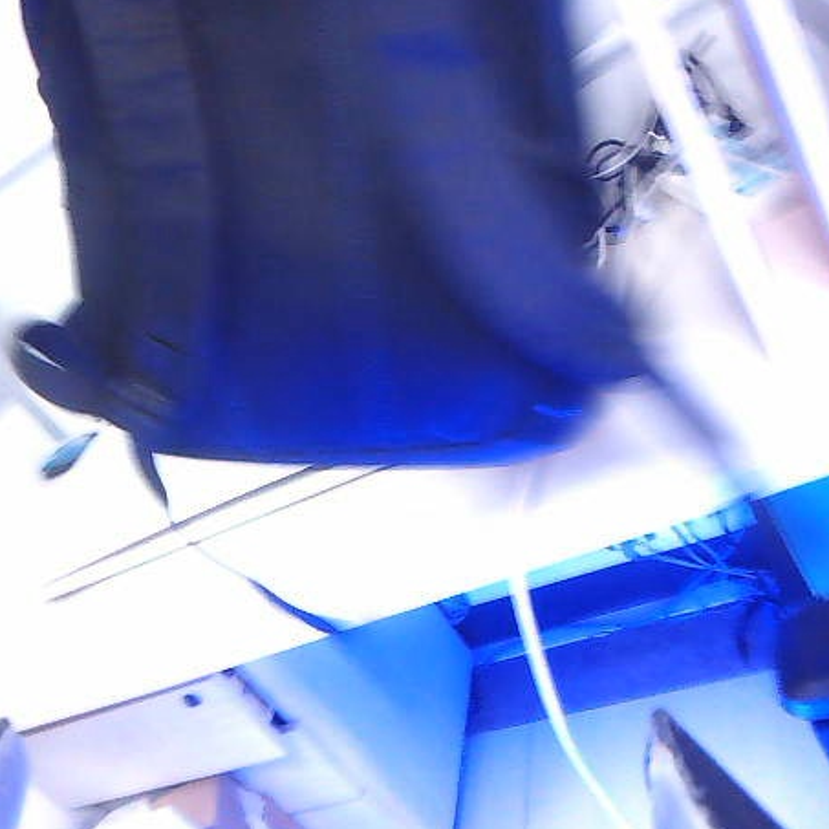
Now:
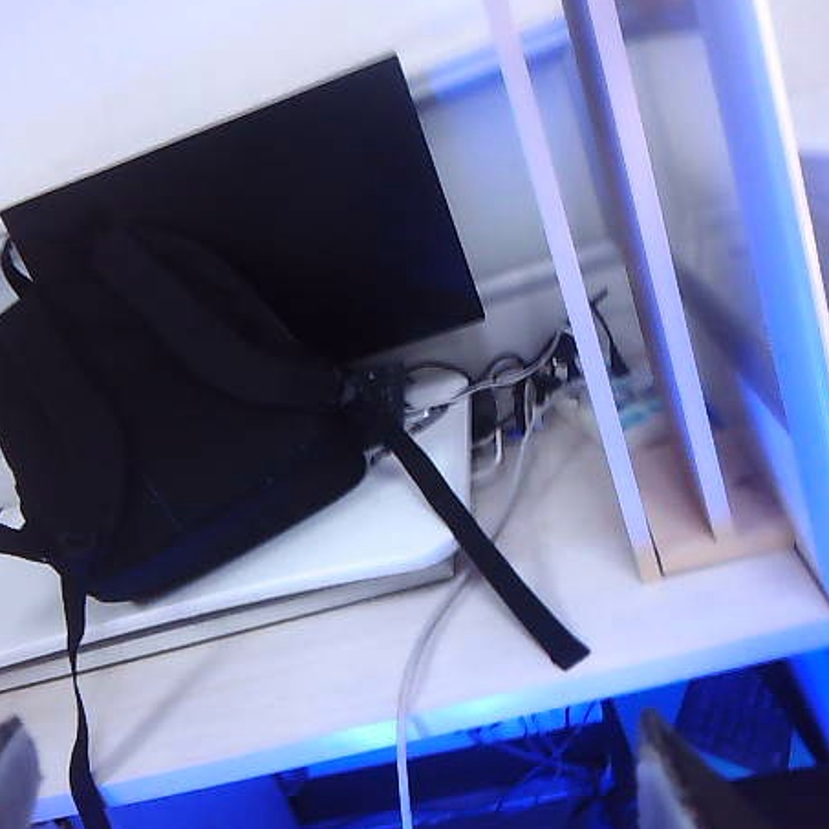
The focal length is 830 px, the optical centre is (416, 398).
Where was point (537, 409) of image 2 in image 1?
[641, 194]
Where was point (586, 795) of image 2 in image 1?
[755, 597]
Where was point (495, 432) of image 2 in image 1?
[597, 233]
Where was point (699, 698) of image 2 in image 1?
out of view
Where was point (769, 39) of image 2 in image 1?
out of view
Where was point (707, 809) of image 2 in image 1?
on the gripper
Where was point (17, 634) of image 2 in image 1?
[144, 511]
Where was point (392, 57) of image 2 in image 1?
out of view
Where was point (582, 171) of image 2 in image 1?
out of view
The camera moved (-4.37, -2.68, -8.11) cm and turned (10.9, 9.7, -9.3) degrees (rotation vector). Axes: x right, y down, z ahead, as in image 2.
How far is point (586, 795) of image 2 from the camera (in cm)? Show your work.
Match in image 1: (755, 597)
Lens distortion: small
Corrected for the turn = (755, 597) rotated by (-10.9, -9.7, 9.3) degrees = (569, 802)
Shift in x = 569 − 586 = -17 px
Pixels from centre = 569 − 416 = 153 px
Depth = (focal length × move right − pixels from centre × move ahead) ÷ shift = (830 × (-4.37) − 153 × (-8.11)) ÷ (-17) = (-3627.1 − (-1240.83)) ÷ (-17) = -2386.27 ÷ (-17) = 140.4 cm
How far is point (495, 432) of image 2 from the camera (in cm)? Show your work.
Match in image 1: (597, 233)
Lens distortion: small
Corrected for the turn = (597, 233) rotated by (-10.9, -9.7, 9.3) degrees = (463, 414)
Shift in x = 463 − 495 = -32 px
Pixels from centre = 463 − 416 = 47 px
Depth = (focal length × move right − pixels from centre × move ahead) ÷ shift = (830 × (-4.37) − 47 × (-8.11)) ÷ (-32) = (-3627.1 − (-381.17)) ÷ (-32) = -3245.93 ÷ (-32) = 101.4 cm
